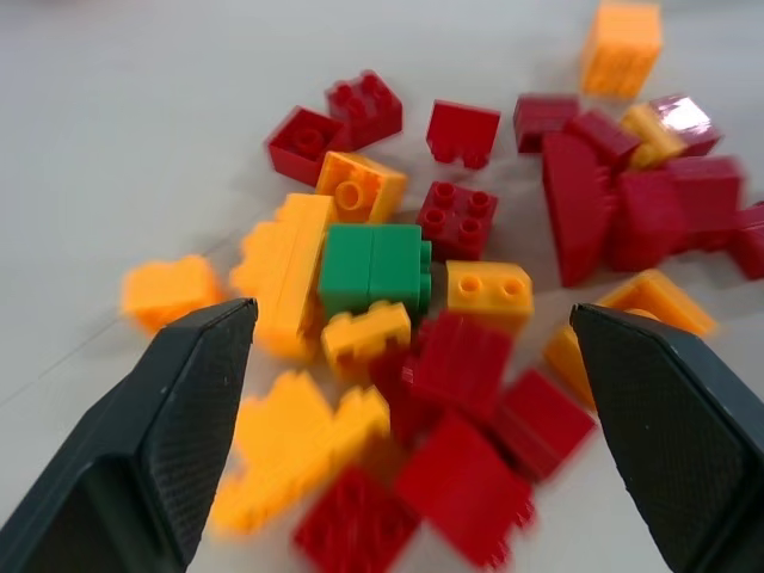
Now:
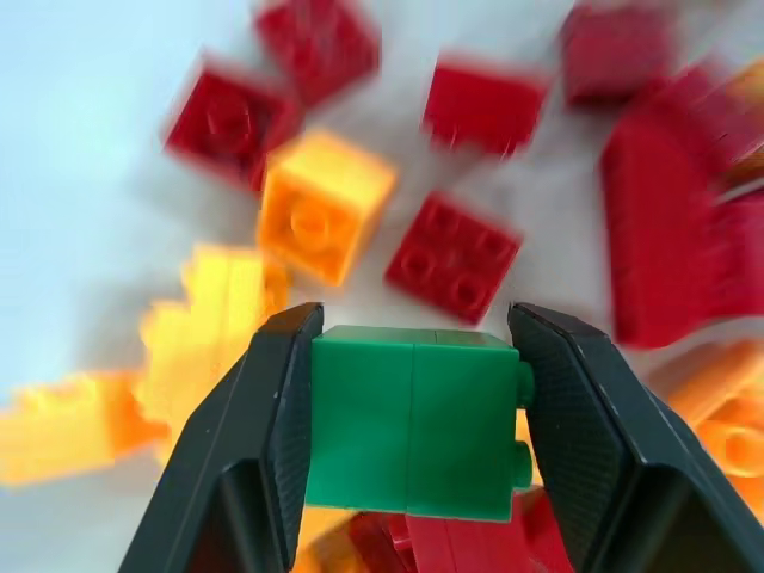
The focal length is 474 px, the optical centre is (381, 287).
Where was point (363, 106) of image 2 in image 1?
[392, 149]
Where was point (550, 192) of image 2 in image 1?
[513, 195]
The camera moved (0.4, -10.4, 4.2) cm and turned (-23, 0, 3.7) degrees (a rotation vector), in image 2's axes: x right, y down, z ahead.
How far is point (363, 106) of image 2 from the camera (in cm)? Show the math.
Same point in image 1: (392, 149)
Lens distortion: small
Corrected for the turn = (392, 149) rotated by (23, 0, -3.7) degrees = (376, -100)
Disparity in y = -100 − 106 = -206 px
Pixels from centre = -100 − 287 = -387 px
Depth = (focal length × move down − pixels from centre × move ahead) ÷ disparity = (474 × (-10.4) − (-387) × 4.2) ÷ (-206) = (-4929.6 − (-1625.4)) ÷ (-206) = -3304.2 ÷ (-206) = 16.0 cm
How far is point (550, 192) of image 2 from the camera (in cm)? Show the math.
Same point in image 1: (513, 195)
Lens distortion: small
Corrected for the turn = (513, 195) rotated by (23, 0, -3.7) degrees = (524, -43)
Disparity in y = -43 − 192 = -235 px
Pixels from centre = -43 − 287 = -330 px
Depth = (focal length × move down − pixels from centre × move ahead) ÷ disparity = (474 × (-10.4) − (-330) × 4.2) ÷ (-235) = (-4929.6 − (-1386)) ÷ (-235) = -3543.6 ÷ (-235) = 15.1 cm
